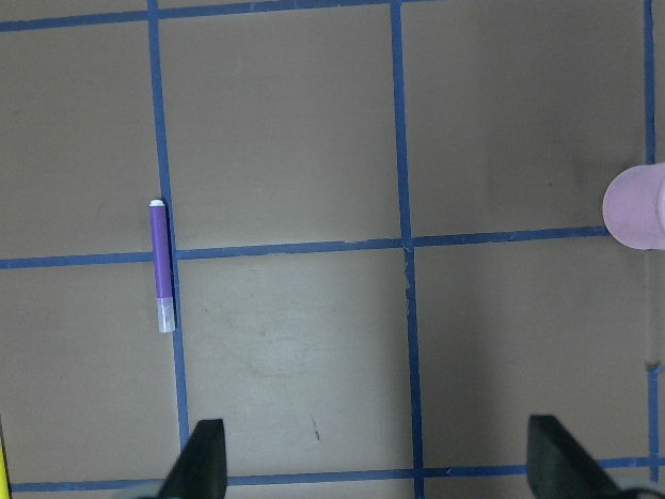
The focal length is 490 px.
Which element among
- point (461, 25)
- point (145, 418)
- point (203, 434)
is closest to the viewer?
point (203, 434)

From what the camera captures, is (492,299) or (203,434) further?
(492,299)

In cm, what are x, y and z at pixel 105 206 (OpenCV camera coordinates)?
(-23.1, -4.3, 50.4)

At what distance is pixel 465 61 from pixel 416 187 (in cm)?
13.1

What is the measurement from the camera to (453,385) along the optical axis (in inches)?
19.90

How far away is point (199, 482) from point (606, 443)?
518 mm

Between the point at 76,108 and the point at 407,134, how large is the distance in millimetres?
333

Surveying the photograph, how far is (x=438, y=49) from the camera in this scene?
48.5 centimetres

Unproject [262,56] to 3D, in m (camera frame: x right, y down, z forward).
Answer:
(-0.070, -0.191, 0.491)

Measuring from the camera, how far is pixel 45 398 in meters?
0.519

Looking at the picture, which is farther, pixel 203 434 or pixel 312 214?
pixel 312 214

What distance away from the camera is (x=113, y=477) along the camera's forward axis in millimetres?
522

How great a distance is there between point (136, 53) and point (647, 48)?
0.503m

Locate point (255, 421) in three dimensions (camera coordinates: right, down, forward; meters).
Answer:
(-0.080, 0.178, 0.514)

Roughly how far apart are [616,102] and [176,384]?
1.722 ft

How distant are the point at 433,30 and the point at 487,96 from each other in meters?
0.083

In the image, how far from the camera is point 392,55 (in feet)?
1.597

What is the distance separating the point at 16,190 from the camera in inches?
19.90

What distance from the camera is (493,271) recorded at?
497 millimetres

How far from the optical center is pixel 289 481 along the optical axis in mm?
517

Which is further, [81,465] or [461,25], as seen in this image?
[81,465]

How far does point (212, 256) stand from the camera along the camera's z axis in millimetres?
505

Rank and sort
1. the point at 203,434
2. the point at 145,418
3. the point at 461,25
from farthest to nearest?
the point at 145,418 → the point at 461,25 → the point at 203,434
